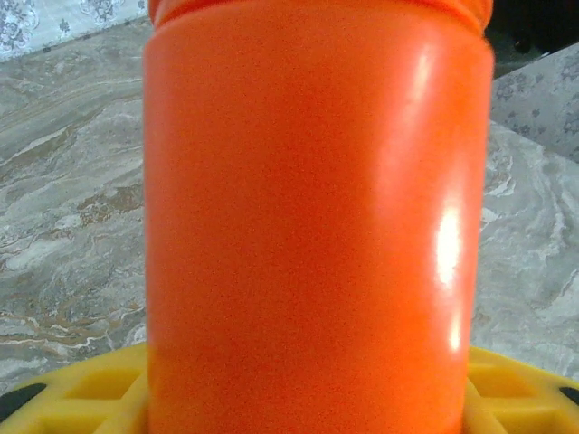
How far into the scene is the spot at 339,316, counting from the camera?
47 mm
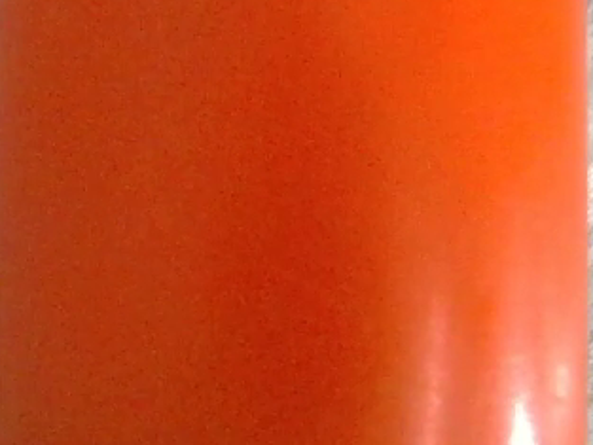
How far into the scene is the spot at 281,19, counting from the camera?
54 mm
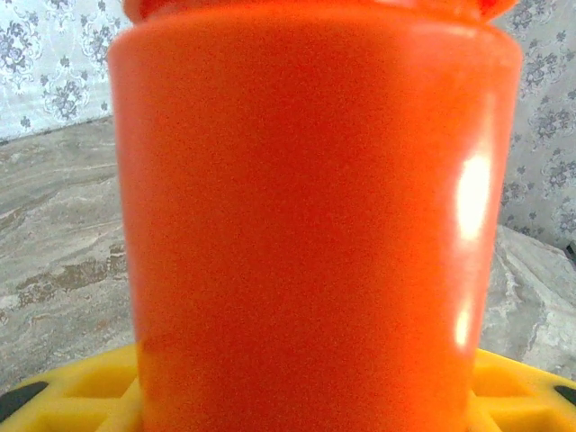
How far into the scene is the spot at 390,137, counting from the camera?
40 mm
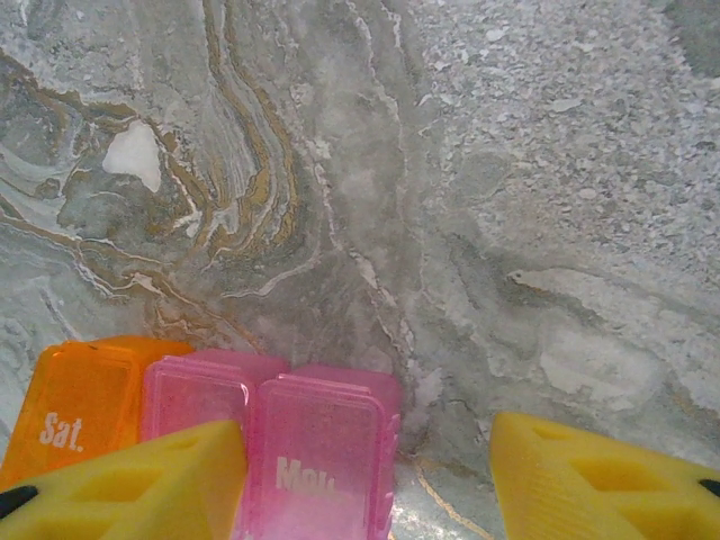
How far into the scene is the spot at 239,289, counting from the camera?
119 mm
